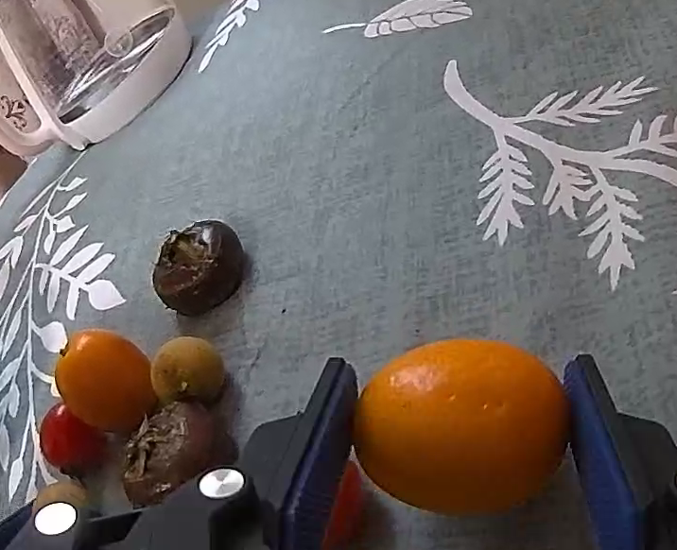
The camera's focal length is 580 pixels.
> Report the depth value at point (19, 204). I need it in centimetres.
46.6 cm
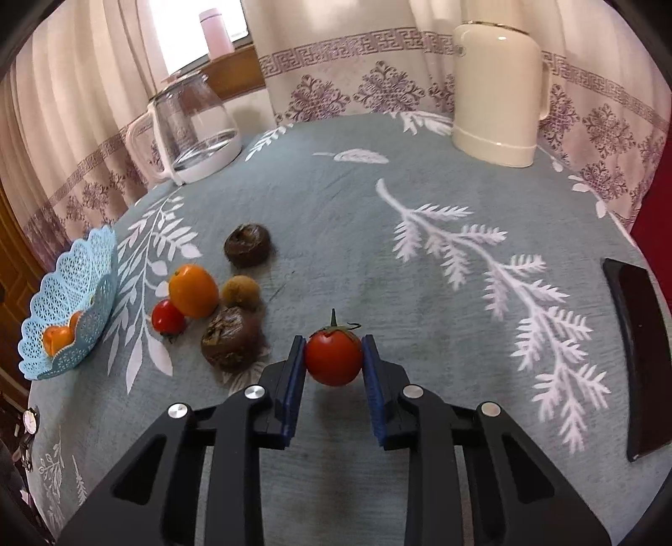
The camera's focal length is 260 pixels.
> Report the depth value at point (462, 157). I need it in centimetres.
26.5 cm
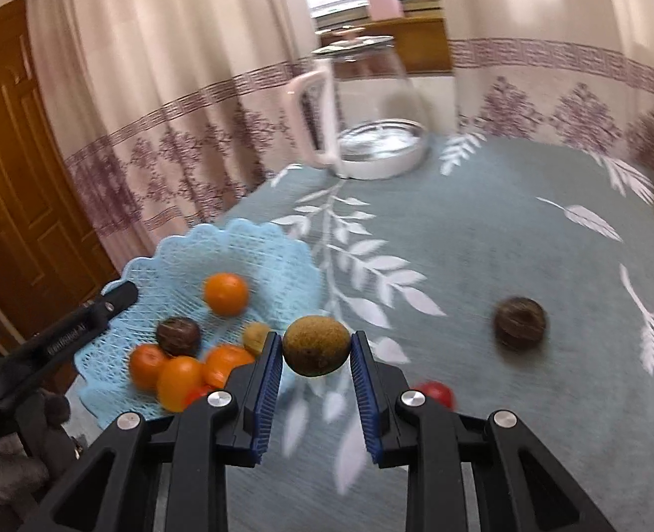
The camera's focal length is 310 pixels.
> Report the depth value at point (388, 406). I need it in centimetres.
7.6 cm
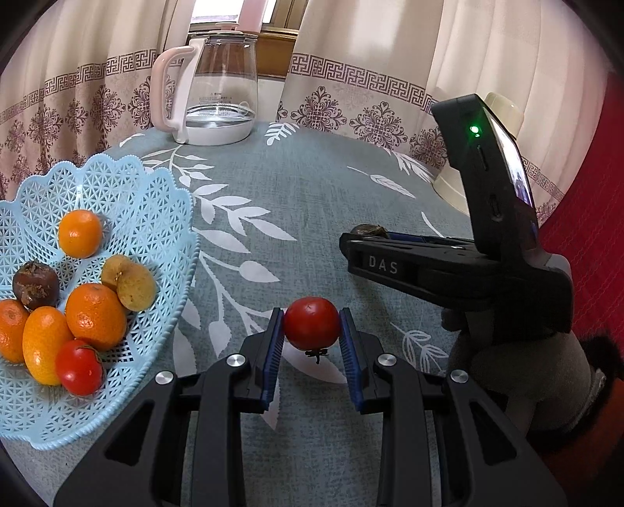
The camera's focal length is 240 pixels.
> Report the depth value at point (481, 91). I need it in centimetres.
40.3 cm
